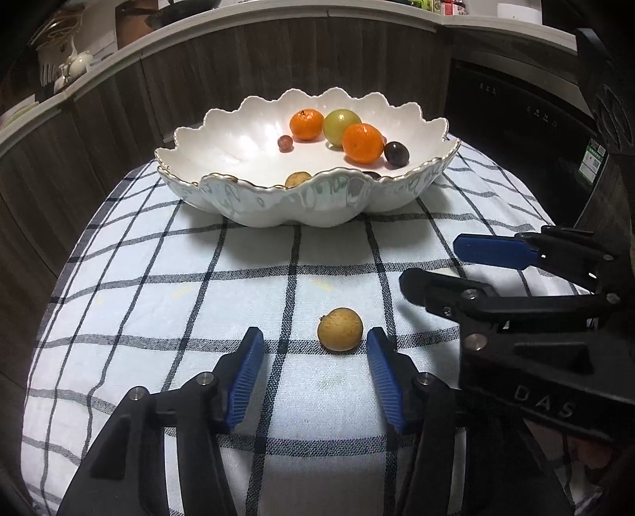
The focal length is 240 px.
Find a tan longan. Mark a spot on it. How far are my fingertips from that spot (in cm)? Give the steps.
Where the fingertips would meet: at (314, 334), depth ≈ 13.1 cm
Tan longan: at (339, 328), depth ≈ 11.5 cm
Ahead = object depth - fingertip depth = 11.5 - 13.1 = -1.6 cm
Right of the fingertips ≈ 1.2 cm
Down from the fingertips ≈ -0.7 cm
Straight-line distance = sqrt(ahead^2 + right^2 + down^2) = sqrt((-1.6)^2 + 1.2^2 + (-0.7)^2) = 2.1 cm
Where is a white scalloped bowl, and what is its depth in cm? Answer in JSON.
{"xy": [301, 200], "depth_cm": 12.5}
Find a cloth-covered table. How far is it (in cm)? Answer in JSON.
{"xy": [158, 285], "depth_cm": 15.8}
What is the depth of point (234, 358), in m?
0.092
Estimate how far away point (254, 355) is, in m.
0.104
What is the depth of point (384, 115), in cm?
25.8
